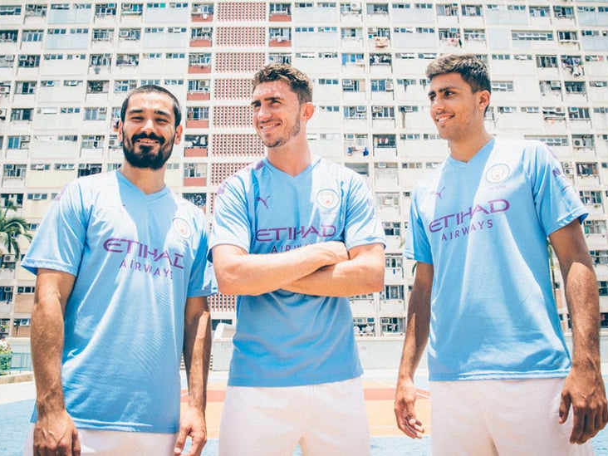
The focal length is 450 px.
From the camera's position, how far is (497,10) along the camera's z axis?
45.5 metres

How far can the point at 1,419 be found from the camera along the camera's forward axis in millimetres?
9059

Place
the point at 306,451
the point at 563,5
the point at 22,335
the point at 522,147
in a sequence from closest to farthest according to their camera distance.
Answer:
the point at 306,451
the point at 522,147
the point at 22,335
the point at 563,5

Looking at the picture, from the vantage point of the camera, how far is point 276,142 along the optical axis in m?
2.91

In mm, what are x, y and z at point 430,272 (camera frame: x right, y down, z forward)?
(882, 307, 3196)

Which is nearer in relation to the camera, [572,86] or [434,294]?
[434,294]

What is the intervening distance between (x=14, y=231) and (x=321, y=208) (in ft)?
137

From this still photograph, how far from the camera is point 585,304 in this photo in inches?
94.0

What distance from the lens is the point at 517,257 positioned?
2.57 m

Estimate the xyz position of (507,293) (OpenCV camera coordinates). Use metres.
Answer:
(1.12, 0.36, 2.55)

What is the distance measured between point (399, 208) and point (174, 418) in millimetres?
40508

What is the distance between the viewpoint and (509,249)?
2.59m

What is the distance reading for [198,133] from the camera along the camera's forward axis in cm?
4140

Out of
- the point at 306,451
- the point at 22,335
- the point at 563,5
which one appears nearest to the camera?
the point at 306,451

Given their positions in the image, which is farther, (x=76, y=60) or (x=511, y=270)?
(x=76, y=60)

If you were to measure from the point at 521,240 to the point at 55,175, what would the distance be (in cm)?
4579

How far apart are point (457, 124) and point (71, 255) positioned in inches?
98.9

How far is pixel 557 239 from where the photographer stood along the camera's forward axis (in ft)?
8.39

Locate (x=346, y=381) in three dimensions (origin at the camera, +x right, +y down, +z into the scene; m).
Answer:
(0.23, 0.83, 2.48)

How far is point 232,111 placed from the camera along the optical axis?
1646 inches

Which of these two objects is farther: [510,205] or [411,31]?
[411,31]

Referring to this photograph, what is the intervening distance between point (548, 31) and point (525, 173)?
52.5 meters

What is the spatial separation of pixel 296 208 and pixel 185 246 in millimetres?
744
